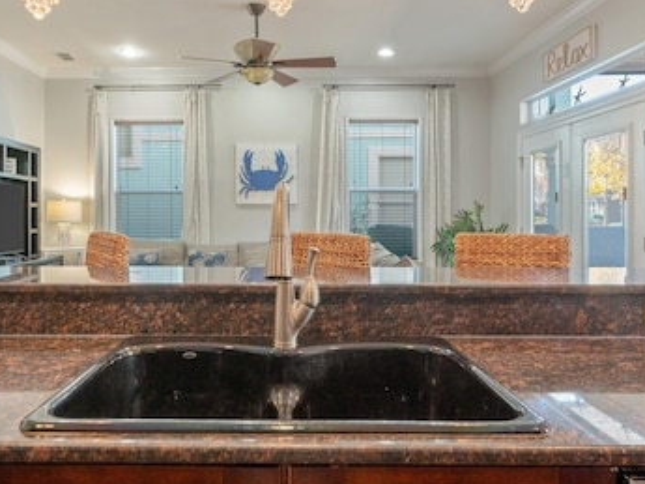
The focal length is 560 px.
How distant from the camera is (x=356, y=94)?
6485 millimetres

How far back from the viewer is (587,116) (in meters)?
4.64

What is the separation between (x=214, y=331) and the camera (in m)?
1.36

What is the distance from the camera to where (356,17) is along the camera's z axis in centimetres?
469

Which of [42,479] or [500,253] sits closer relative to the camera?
[42,479]

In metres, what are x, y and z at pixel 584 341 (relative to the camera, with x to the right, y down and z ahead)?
(0.62, 0.23, 1.40)

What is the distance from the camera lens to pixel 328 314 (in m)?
1.38

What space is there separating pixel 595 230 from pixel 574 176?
559mm

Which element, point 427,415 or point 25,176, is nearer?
point 427,415

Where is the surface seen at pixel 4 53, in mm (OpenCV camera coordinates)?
(-3191, -1891, 5349)

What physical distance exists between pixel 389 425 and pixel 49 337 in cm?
93

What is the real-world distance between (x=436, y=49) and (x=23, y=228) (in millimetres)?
4551

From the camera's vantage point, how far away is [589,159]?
4.66m

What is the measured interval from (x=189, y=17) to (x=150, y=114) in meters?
2.01

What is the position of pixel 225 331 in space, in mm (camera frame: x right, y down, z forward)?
(-243, 220, 1367)

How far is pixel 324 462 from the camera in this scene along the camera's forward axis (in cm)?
74

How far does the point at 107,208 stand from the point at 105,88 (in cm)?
138

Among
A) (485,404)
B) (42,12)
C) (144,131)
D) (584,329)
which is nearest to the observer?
(485,404)

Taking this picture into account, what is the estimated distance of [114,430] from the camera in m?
0.75

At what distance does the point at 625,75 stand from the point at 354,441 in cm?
438

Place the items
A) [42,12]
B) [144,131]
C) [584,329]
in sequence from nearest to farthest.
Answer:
[584,329], [42,12], [144,131]

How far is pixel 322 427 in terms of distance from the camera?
786 millimetres
